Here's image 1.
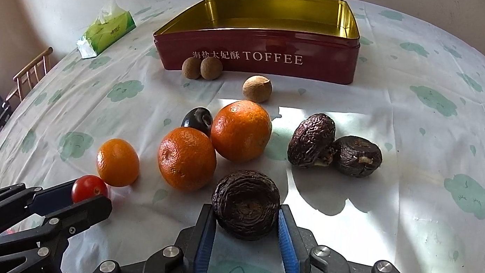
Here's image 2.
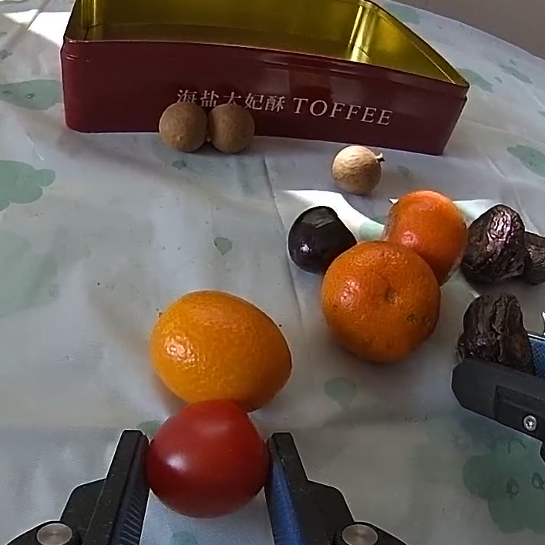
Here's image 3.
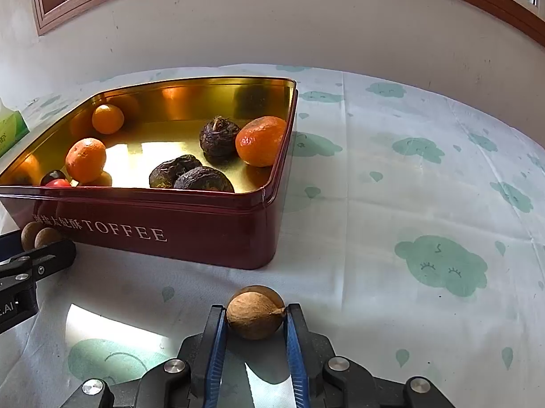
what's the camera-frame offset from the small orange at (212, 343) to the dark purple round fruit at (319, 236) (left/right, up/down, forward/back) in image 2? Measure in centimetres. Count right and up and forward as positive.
[4.1, 3.8, 4.7]

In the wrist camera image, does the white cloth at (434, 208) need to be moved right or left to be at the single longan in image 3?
left

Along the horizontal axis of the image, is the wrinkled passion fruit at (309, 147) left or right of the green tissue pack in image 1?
right

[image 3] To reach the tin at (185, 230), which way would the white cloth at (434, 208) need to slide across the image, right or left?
left

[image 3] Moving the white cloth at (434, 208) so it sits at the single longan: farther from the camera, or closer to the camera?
closer

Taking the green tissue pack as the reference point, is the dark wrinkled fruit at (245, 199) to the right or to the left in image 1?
right

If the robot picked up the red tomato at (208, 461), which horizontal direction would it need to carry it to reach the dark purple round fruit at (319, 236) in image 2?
right

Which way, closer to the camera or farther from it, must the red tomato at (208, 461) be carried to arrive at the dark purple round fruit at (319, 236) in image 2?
farther

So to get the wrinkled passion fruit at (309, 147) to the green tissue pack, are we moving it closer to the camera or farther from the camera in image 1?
farther

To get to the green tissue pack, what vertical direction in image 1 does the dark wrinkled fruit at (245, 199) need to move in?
up

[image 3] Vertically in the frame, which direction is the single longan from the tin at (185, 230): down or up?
down

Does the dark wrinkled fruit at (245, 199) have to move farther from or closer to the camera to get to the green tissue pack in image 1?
farther

